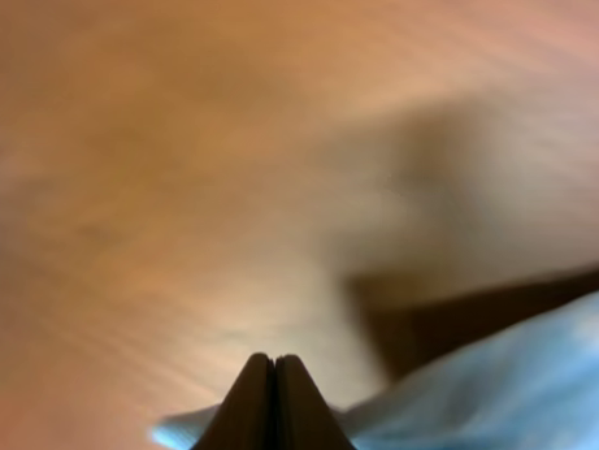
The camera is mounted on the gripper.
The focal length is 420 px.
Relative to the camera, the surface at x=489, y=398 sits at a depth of 14.4 cm.
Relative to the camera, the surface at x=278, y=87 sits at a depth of 15.5 cm.
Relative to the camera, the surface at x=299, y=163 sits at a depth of 15.6 cm.
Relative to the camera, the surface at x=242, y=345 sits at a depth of 17.2 cm.
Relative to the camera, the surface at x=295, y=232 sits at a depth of 16.0 cm.
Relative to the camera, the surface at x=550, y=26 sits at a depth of 12.9 cm.
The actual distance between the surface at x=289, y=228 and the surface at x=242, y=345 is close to 5.3 cm.
